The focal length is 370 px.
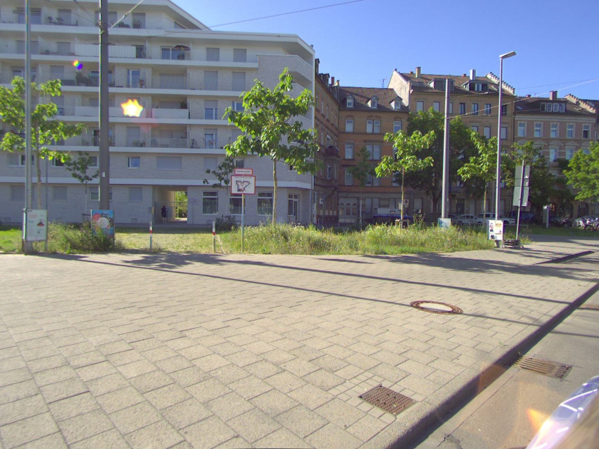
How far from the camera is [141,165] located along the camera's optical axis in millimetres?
35420

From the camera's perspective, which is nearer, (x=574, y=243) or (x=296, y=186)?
(x=574, y=243)

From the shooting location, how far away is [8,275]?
691 cm

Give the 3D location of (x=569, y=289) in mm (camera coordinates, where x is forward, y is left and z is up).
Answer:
(8060, -5528, -1274)

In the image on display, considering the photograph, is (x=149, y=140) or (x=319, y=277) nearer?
(x=319, y=277)

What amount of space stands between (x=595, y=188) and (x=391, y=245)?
39.1 meters

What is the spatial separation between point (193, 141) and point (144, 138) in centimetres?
481

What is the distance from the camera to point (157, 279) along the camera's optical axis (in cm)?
694

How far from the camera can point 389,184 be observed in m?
54.3

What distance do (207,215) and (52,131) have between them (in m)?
24.4

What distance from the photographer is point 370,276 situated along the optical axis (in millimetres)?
8080

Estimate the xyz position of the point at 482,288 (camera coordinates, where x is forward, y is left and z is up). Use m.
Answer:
(7.57, -3.57, -1.20)

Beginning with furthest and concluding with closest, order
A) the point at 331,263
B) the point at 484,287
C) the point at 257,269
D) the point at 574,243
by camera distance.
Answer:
the point at 574,243
the point at 331,263
the point at 257,269
the point at 484,287

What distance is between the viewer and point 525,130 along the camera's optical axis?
188 feet

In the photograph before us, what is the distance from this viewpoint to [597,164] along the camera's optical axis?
1639 inches

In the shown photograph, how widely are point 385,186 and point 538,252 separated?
39546 mm

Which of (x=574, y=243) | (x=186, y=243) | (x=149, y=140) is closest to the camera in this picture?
(x=186, y=243)

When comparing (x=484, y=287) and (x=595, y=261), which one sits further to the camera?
(x=595, y=261)

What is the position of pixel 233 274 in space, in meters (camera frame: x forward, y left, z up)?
(7.79, 1.40, -1.01)

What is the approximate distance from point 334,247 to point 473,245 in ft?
21.2

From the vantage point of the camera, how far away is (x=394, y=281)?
775 centimetres

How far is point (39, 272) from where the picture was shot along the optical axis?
7.18 metres

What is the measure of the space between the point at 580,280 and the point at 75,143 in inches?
1515
